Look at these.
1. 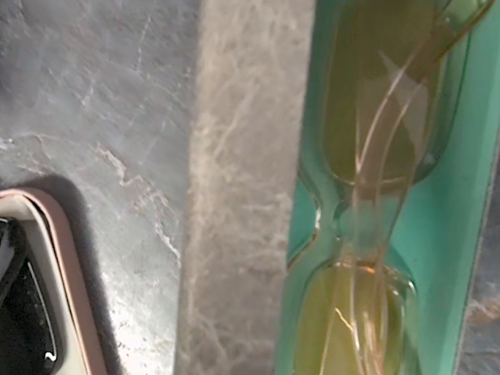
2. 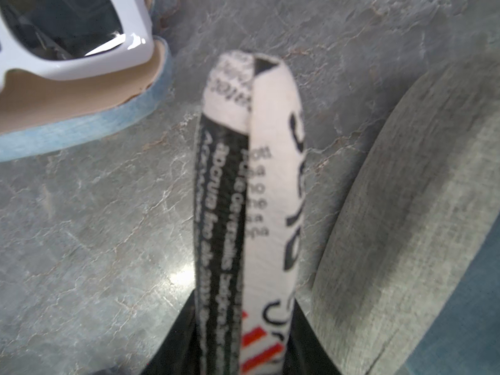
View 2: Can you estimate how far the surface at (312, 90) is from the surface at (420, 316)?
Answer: About 4.6 inches apart.
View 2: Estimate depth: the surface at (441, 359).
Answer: 5.4 inches or so.
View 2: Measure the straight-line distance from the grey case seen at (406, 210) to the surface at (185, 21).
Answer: Straight line: 5.6 inches.
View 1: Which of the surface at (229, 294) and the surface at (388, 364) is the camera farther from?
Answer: That would be the surface at (388, 364).
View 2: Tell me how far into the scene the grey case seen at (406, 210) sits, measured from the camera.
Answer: I'd say 3.7 inches.
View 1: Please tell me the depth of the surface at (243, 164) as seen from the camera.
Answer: Depth: 3.1 inches.
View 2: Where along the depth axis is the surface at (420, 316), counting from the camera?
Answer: Looks like 3.8 inches.
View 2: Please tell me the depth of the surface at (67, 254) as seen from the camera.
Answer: About 6.4 inches.
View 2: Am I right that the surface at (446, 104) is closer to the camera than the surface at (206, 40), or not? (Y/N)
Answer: Y
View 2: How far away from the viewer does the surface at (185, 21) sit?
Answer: 4.5 inches or so.
